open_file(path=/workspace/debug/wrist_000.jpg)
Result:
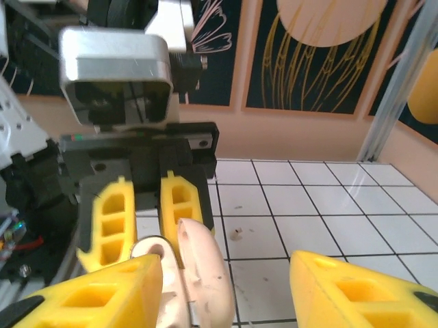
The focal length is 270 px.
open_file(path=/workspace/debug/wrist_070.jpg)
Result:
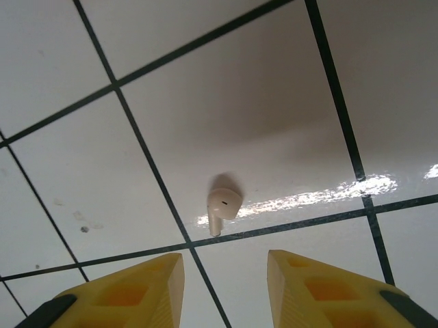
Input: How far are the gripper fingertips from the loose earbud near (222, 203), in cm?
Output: 4.7 centimeters
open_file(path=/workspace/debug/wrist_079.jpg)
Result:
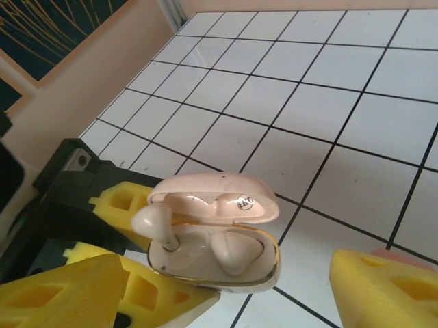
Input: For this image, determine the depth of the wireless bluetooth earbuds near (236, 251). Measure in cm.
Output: 9.7 centimeters
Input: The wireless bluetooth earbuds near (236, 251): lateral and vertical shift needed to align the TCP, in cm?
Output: right: 0.4 centimeters, up: 0.1 centimeters
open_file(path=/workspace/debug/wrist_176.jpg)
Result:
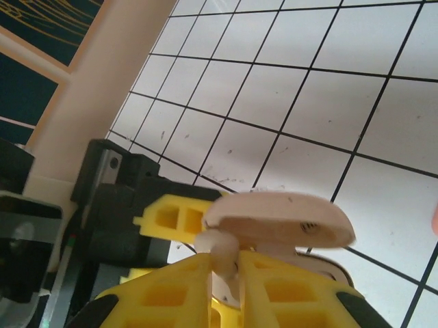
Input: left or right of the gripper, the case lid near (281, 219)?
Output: right
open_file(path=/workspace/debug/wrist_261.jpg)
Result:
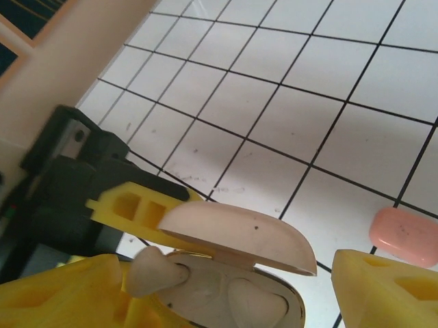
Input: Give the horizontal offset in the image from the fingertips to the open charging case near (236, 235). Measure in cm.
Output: right: 0.4 centimeters
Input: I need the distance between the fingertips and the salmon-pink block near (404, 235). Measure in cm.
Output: 23.7 centimeters
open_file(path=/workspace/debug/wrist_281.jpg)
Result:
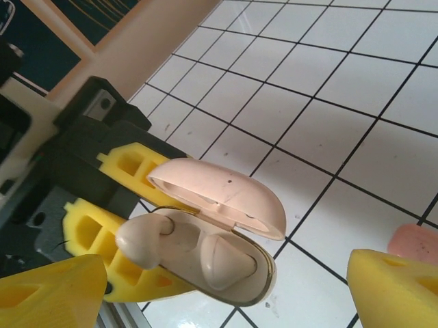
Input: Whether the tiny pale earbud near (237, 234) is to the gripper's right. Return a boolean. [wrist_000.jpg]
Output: true
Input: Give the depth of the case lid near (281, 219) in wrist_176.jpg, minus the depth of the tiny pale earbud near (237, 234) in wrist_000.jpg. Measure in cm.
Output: -38.7 centimeters
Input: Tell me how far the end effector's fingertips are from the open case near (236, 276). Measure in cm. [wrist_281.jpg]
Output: 0.9 centimeters
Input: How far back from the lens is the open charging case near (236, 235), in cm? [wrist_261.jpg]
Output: 8.7 centimeters
